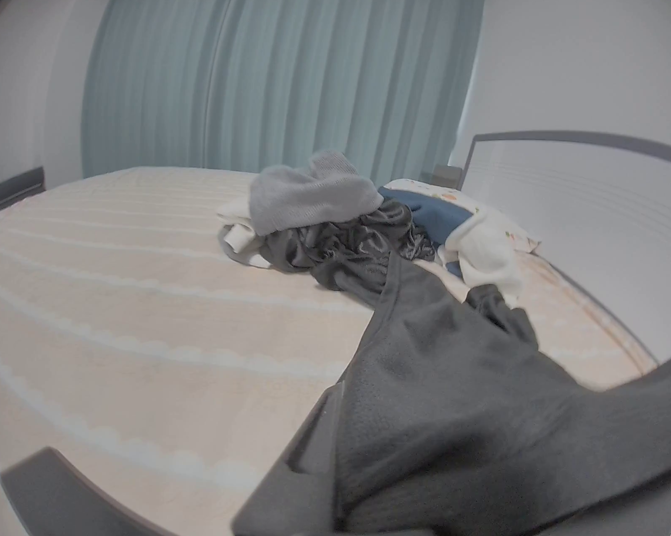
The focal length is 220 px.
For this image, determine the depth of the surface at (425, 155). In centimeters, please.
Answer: 134.7 cm
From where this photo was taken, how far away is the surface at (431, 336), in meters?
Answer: 0.159 m
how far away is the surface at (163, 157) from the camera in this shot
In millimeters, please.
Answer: 1344 mm
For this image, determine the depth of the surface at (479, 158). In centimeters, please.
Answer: 90.4 cm
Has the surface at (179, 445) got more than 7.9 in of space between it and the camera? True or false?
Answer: False
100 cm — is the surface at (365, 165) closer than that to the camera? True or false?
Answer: False
